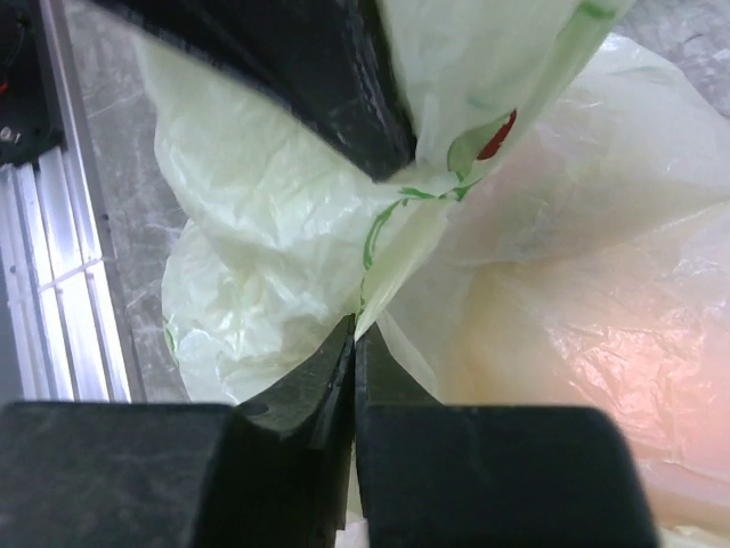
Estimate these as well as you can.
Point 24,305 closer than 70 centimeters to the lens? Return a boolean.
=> true
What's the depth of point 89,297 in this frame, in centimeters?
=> about 31.8 centimeters
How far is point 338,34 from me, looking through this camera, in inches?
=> about 2.8 inches
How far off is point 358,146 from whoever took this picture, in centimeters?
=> about 9.0 centimeters
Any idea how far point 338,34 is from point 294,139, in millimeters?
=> about 38 millimeters
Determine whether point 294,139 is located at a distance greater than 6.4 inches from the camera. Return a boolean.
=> false
